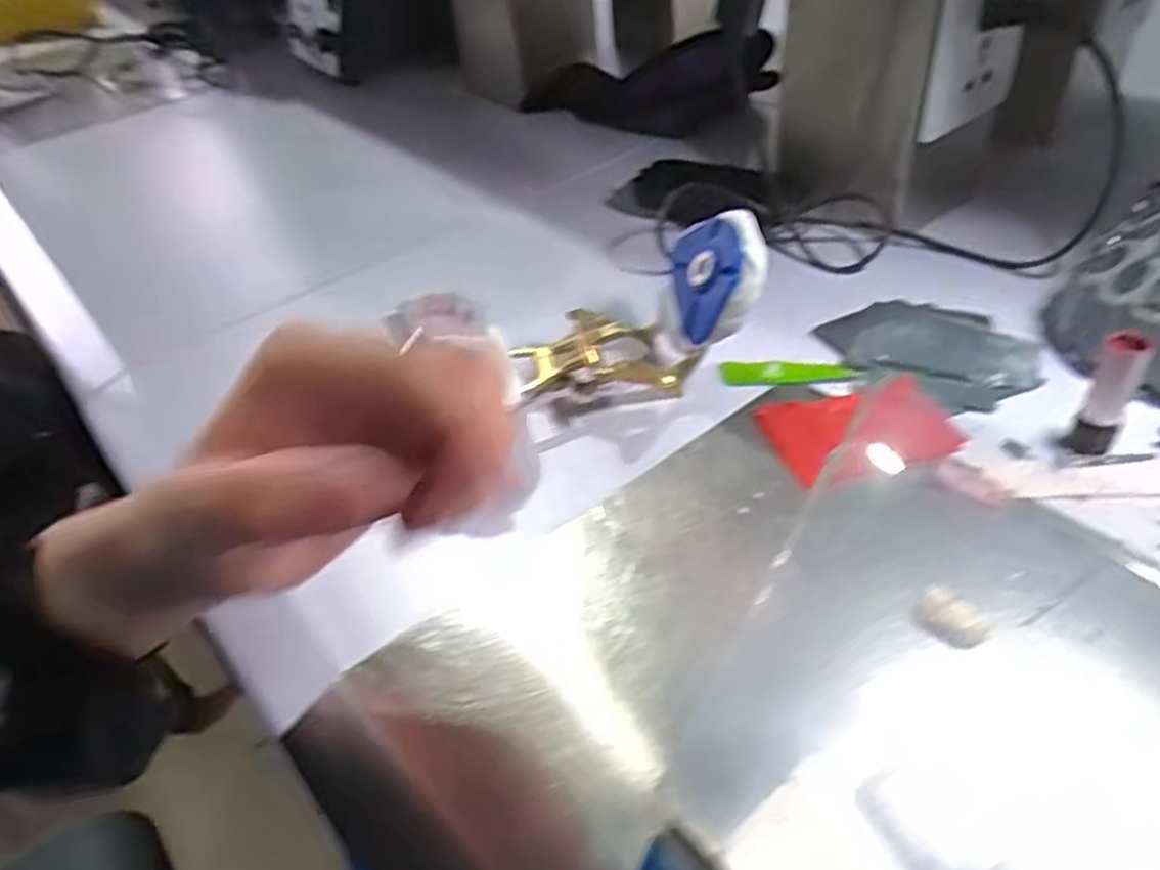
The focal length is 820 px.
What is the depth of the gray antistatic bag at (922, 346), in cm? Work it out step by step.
Edge pixels: (847, 315), (1033, 389)
Actual size ≈ 10.7 cm
Apparent size = √((1033 − 847)² + (389 − 315)²) = 200 px
Depth = focal length × actual size ÷ apparent size = 820 × 10.7 ÷ 200 = 43.9 cm
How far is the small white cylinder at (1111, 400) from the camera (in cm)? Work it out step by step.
Edge pixels: (1137, 330), (1079, 455)
Actual size ≈ 5.9 cm
Apparent size = √((1137 − 1079)² + (455 − 330)²) = 138 px
Depth = focal length × actual size ÷ apparent size = 820 × 5.9 ÷ 138 = 35.1 cm
